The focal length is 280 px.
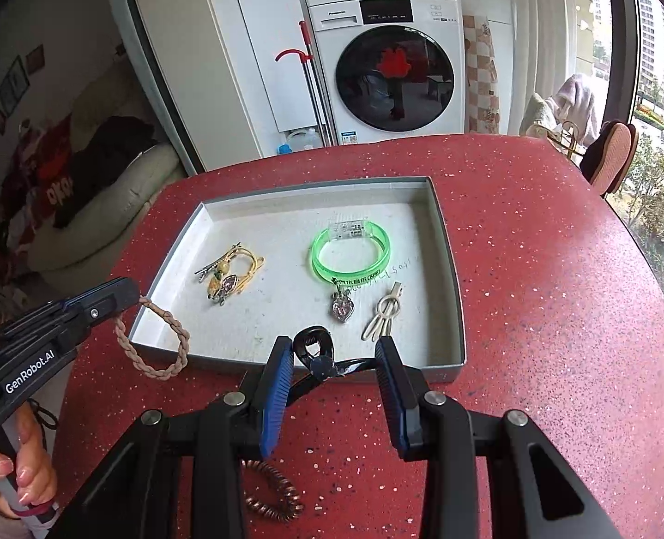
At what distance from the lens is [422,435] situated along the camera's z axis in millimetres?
63

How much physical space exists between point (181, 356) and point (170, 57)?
1029 mm

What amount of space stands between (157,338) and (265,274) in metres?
0.139

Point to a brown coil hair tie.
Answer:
[271, 494]

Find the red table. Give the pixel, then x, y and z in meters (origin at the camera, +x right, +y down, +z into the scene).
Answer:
(548, 305), at (0.195, 0.032, 0.200)

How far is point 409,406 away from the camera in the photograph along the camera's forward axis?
0.070 metres

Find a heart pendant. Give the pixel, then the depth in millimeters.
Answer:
[341, 308], 234 millimeters

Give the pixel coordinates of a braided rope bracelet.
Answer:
(156, 338)

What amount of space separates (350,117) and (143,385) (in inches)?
47.99

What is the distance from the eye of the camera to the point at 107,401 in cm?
21.7

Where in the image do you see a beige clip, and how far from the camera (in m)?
(384, 312), 0.226 m

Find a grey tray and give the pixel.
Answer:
[451, 282]

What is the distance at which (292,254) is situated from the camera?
0.962ft

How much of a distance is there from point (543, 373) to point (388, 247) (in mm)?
176

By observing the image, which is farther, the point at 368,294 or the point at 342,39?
the point at 342,39

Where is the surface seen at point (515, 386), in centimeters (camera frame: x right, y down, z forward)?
(13.8, 8.7, 16.8)

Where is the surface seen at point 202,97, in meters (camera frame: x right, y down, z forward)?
(-0.453, -0.606, 0.791)

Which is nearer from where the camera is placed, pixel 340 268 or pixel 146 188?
pixel 340 268

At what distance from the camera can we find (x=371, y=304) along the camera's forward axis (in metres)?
0.237

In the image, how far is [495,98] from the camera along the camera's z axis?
0.980 m

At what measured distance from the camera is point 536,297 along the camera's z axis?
20.9cm

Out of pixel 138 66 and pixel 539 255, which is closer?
pixel 539 255

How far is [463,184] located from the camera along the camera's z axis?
1.064ft
